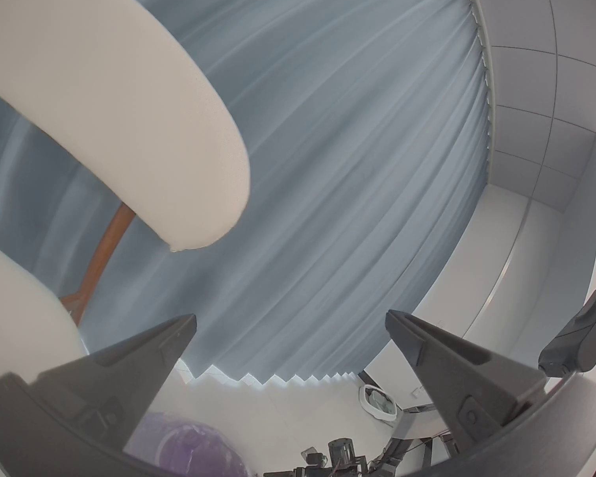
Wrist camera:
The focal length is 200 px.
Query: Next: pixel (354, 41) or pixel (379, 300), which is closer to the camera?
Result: Pixel (354, 41)
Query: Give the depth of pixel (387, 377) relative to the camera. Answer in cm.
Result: 180.8 cm
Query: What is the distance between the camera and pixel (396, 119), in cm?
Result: 68.3 cm
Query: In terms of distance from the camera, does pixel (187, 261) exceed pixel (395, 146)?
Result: No
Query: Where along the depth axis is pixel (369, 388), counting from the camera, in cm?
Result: 169.0 cm
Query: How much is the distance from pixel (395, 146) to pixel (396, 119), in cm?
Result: 12.1 cm
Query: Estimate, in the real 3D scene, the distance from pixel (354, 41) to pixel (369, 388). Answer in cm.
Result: 242.6 cm
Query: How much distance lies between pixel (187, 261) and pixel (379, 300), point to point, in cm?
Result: 110.1 cm
